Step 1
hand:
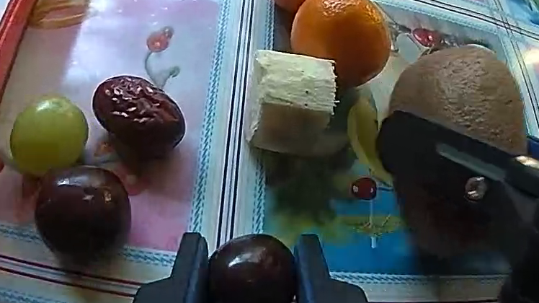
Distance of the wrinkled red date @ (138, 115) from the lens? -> roughly 126 mm
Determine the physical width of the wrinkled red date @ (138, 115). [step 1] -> roughly 20 mm
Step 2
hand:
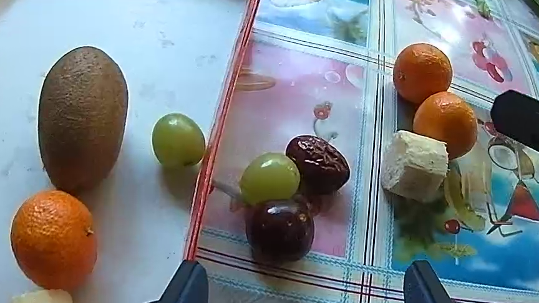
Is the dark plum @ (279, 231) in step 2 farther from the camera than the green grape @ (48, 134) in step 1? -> yep
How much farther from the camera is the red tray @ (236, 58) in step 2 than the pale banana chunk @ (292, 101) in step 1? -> 47 mm
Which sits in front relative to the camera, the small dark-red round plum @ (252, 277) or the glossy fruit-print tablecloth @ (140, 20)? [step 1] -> the small dark-red round plum
